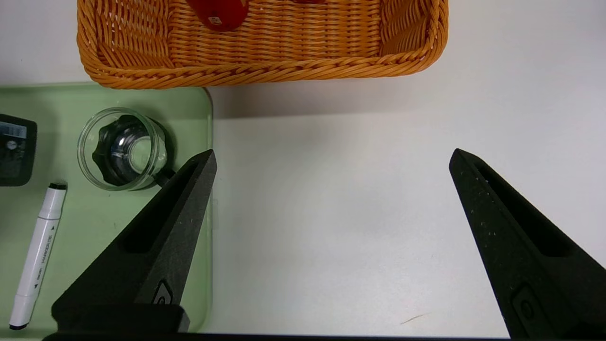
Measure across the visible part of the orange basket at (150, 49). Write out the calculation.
Physical size ≈ 29.1 cm
Edge pixels: (77, 44), (445, 44)
Size in the image = 445 − 77 = 368 px
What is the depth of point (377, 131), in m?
0.325
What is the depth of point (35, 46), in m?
0.354
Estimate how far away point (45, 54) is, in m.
0.352
